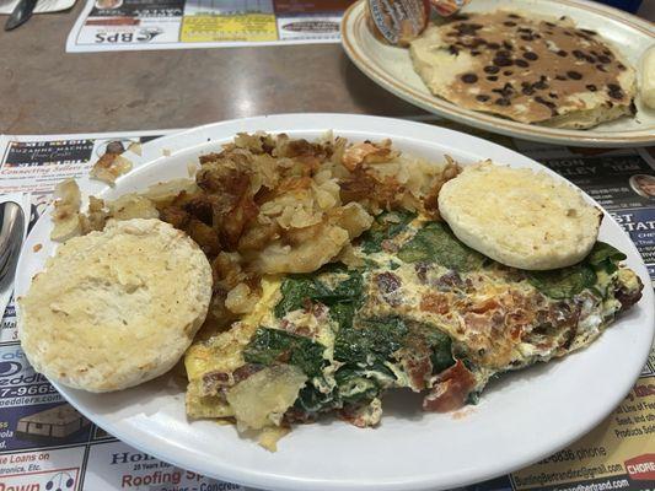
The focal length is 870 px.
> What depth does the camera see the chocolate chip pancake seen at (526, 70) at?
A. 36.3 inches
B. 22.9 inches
B
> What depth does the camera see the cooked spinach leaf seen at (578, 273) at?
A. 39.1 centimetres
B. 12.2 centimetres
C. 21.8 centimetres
A
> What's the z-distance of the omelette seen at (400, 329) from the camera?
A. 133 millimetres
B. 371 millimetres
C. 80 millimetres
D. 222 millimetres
B
